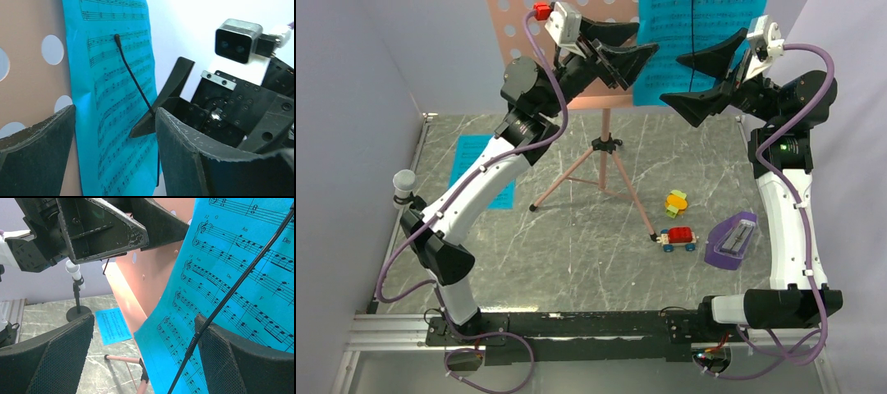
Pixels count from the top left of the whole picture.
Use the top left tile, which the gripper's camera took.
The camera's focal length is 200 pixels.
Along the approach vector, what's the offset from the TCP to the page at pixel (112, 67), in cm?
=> 5.7
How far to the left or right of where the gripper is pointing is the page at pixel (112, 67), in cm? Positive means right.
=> -0.5
